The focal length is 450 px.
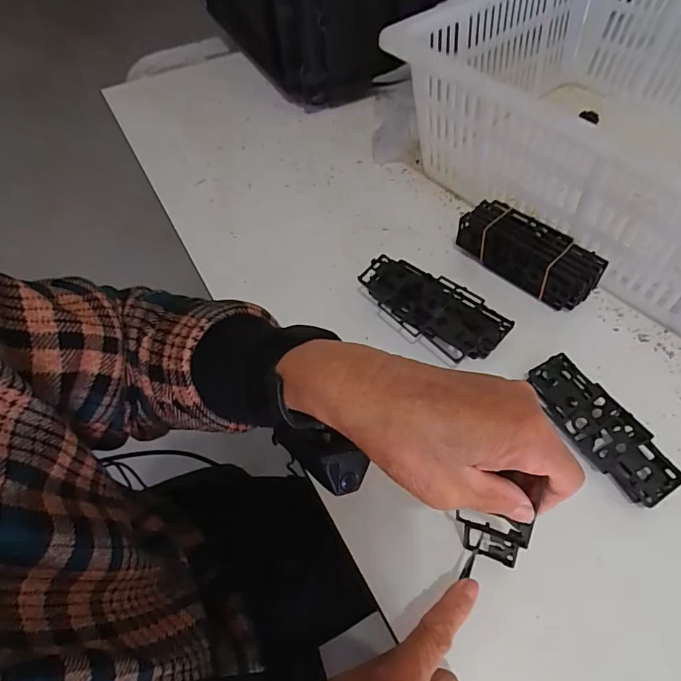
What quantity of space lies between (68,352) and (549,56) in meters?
0.67

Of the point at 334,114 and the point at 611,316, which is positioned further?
the point at 334,114

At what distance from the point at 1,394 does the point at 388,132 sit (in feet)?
1.78

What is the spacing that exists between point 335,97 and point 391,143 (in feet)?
0.43

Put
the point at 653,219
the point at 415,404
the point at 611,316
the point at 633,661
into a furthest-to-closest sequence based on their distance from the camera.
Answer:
the point at 611,316 → the point at 653,219 → the point at 633,661 → the point at 415,404

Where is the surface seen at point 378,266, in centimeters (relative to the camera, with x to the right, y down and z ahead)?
(3.5, -6.5, 41.7)

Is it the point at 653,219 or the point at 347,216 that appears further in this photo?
the point at 347,216

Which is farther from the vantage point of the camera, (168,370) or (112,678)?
(168,370)

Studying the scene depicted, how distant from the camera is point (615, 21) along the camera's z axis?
1.971ft

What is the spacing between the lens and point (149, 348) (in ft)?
0.96

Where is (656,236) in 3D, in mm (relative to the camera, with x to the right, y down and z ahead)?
(246, -79, 347)

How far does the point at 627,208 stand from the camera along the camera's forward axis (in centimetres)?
35.1

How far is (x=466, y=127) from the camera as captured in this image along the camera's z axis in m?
0.45

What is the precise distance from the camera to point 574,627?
258mm

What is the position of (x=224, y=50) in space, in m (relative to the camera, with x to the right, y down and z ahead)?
(-0.185, -0.465, 0.793)

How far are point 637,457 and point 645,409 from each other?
0.05m

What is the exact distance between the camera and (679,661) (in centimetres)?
24.3

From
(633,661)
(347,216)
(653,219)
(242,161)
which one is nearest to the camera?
(633,661)

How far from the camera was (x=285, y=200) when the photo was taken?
0.54 m

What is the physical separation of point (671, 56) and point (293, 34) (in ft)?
1.49

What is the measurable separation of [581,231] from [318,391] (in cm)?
31.9

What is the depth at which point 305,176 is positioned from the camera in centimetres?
55.5

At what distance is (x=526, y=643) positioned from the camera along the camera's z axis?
0.840 ft
